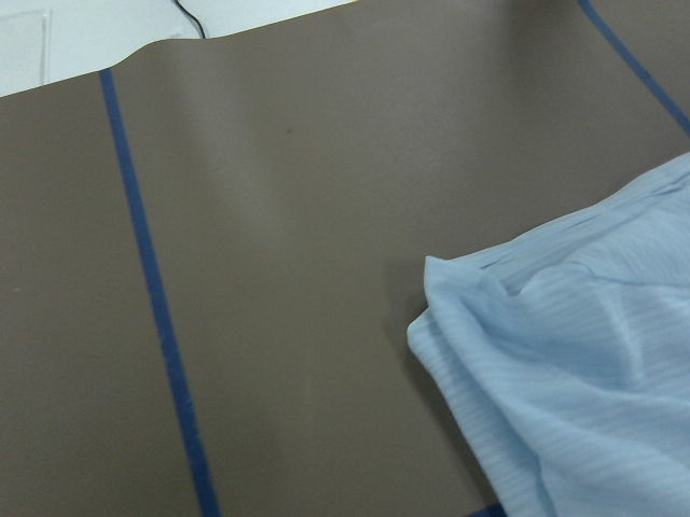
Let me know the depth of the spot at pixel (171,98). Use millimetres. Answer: 391 millimetres.
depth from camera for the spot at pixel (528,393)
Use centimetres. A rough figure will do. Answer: 29 centimetres.
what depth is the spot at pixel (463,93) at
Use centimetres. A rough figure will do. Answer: 39 centimetres.
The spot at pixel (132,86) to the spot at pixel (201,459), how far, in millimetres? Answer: 290 millimetres.
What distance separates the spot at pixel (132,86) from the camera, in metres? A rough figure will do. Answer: 0.40 metres.
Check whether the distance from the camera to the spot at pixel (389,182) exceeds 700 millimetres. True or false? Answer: False.
